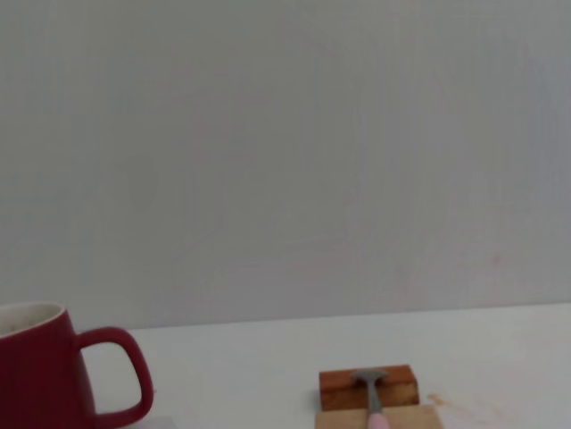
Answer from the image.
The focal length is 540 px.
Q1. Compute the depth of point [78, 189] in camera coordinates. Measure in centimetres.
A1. 53.3 cm

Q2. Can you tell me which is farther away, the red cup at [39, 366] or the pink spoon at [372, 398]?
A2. the pink spoon

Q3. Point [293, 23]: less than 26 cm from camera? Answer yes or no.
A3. no

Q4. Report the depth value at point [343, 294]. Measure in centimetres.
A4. 53.9 cm

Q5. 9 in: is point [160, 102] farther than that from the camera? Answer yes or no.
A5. yes

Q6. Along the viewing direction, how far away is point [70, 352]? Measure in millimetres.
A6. 299 mm

